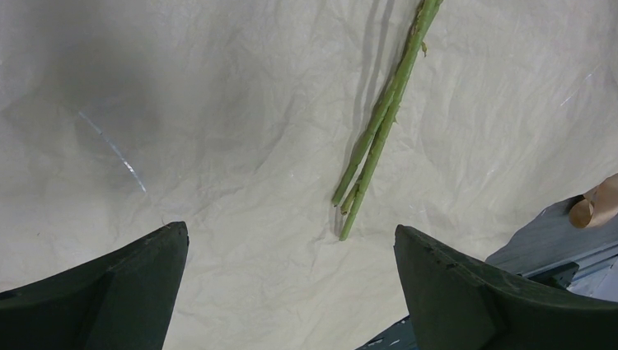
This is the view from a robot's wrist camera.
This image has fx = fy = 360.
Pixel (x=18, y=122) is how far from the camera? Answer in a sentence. It's about 130 millimeters away.
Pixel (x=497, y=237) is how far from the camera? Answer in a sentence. It's about 379 millimeters away.
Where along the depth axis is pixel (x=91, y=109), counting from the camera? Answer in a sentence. I'd say 141 millimeters.
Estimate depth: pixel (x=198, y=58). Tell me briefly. Maybe 154 millimeters.
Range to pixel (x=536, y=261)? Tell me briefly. Looks like 484 millimeters.
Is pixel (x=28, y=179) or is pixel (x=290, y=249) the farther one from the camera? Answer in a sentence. Pixel (x=290, y=249) is the more distant one.
